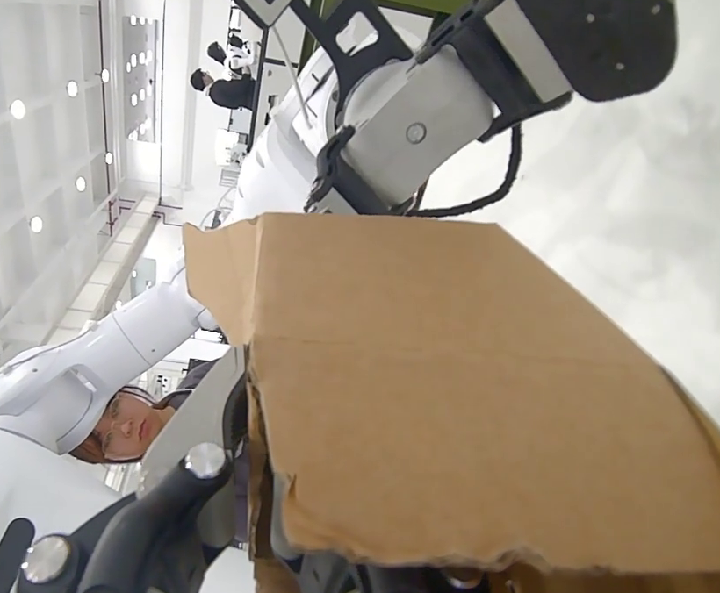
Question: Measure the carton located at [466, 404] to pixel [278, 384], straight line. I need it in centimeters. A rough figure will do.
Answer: ~3 centimeters.

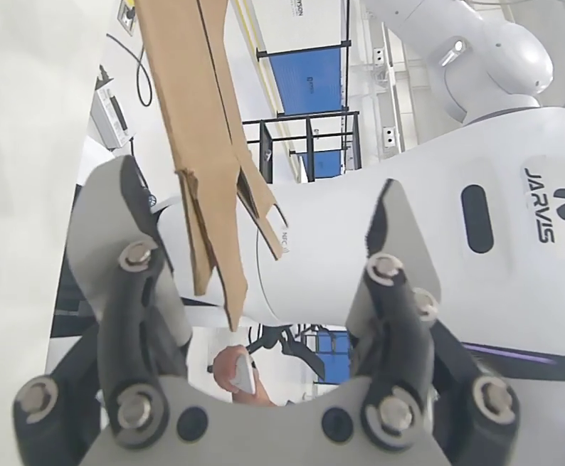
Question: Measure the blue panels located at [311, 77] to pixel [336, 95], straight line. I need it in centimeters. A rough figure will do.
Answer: ~43 centimeters.

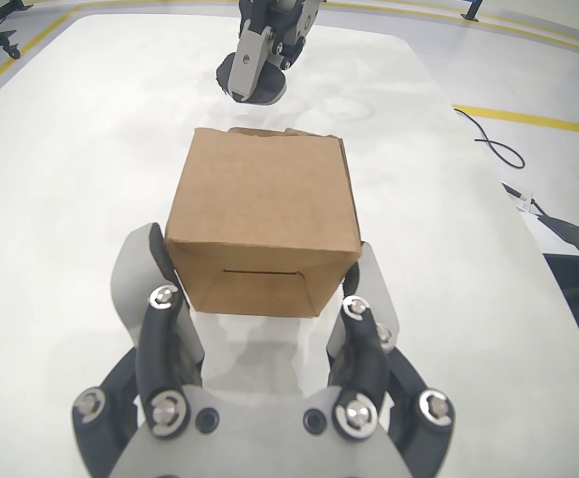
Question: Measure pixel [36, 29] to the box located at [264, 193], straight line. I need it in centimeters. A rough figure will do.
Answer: ~318 centimeters.

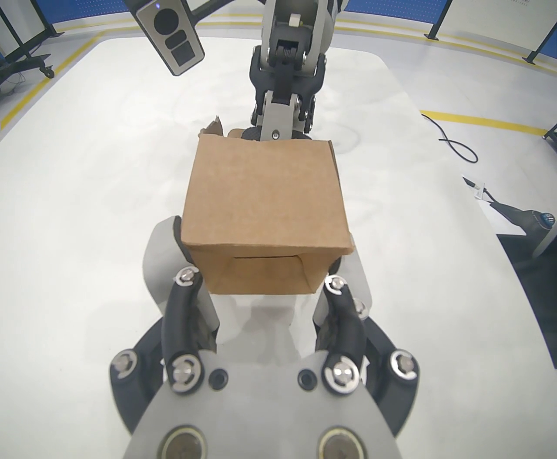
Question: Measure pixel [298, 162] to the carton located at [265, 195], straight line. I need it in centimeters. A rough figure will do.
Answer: ~3 centimeters.

